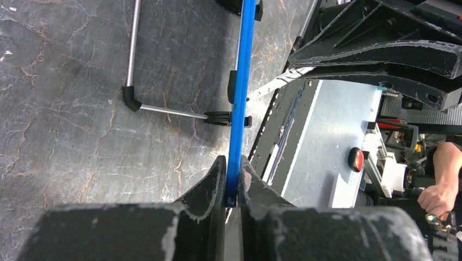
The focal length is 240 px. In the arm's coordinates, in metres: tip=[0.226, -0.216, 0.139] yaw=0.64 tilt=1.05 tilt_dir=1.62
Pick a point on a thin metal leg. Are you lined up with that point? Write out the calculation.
Thin metal leg: pixel (132, 46)
Going straight down, the gripper lands at: (143, 142)
Offset right in the image: about -0.010 m
Offset up in the image: about 0.095 m
Image right, in the arm's axes = (cos(yaw), sin(yaw)) = (cos(0.64), sin(0.64)) = (0.802, 0.597)
Image up, in the arm's axes = (-sin(yaw), cos(yaw)) = (-0.597, 0.802)
Move = offset right * image right + offset up * image up = -0.010 * (0.802, 0.597) + 0.095 * (-0.597, 0.802) = (-0.065, 0.070) m
New position = tip + move = (0.226, -0.216) + (-0.065, 0.070) = (0.161, -0.146) m
Length of the move = sqrt((-0.065)^2 + 0.070^2) = 0.096 m
Lined up (within 0.02 m)? 0.096 >= 0.02, so no
